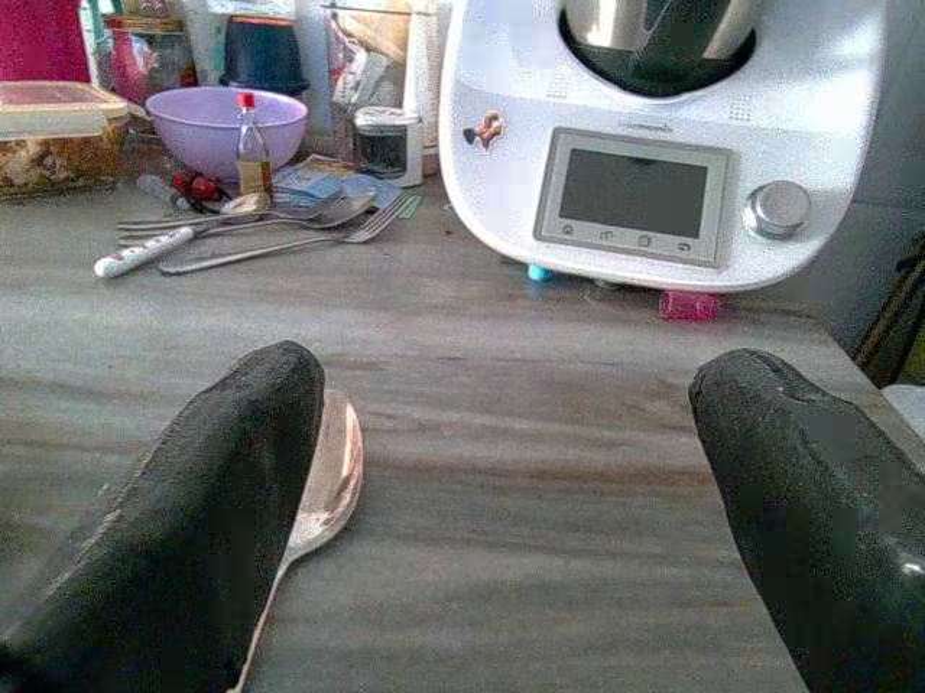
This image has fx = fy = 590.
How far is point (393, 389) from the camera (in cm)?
27.9
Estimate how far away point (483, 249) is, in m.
0.45
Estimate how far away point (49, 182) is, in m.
0.46
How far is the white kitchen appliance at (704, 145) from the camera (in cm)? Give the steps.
Actual size ≈ 27.2 cm
Endpoints: (440, 145), (866, 145)
Apparent size = 866 - 440 = 426 px
Distance = focal length × actual size / apparent size = 590 × 27.2 / 426 = 37.7 cm
